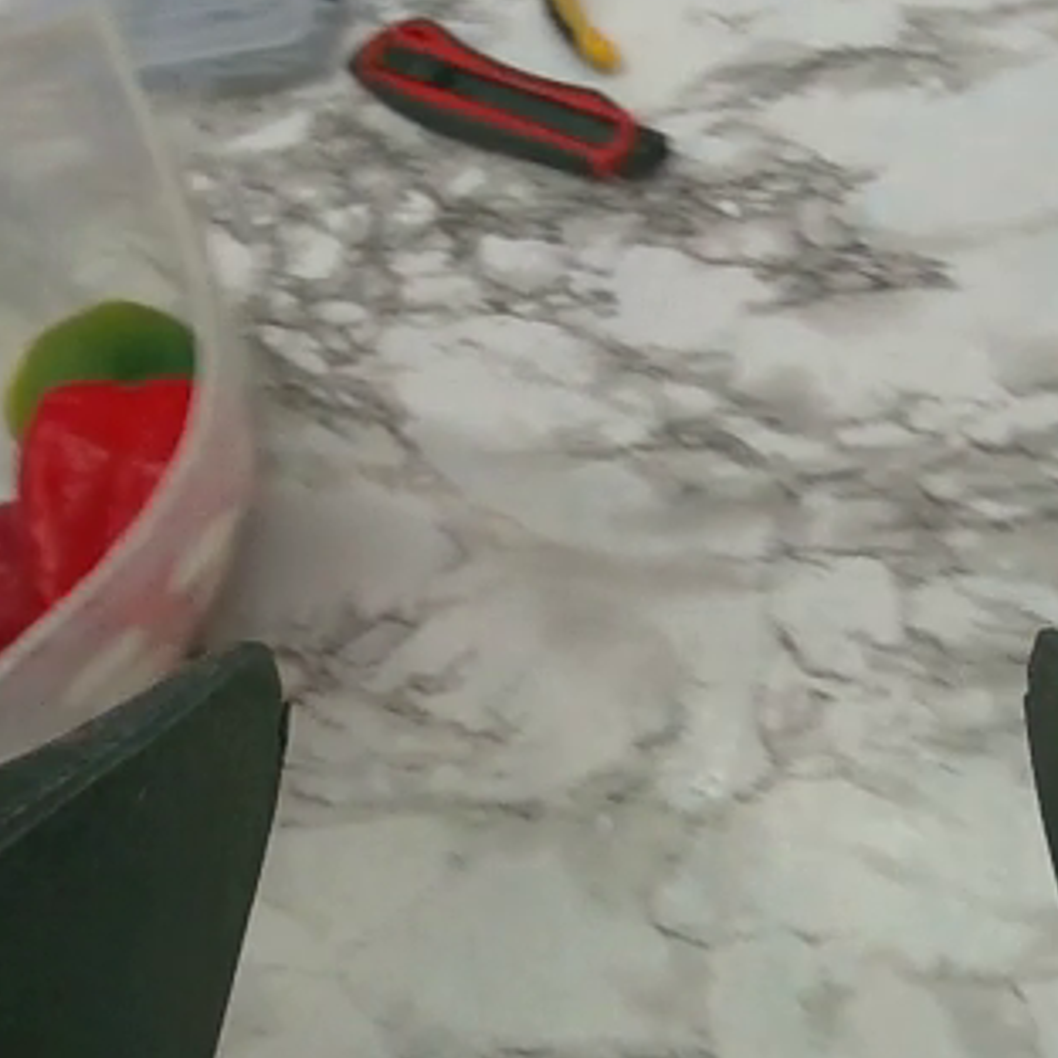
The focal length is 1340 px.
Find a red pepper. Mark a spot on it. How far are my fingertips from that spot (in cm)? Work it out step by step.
Where the fingertips would meet: at (649, 672), depth ≈ 14.9 cm
Red pepper: at (103, 439), depth ≈ 39.1 cm
Ahead = object depth - fingertip depth = 39.1 - 14.9 = 24.2 cm
Right of the fingertips ≈ -17.1 cm
Down from the fingertips ≈ -3.6 cm
Total distance = √(ahead² + right² + down²) = √(24.2² + (-17.1)² + (-3.6)²) = 29.8 cm
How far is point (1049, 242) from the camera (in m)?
0.450
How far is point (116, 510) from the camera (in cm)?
37.3
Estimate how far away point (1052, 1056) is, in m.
0.359
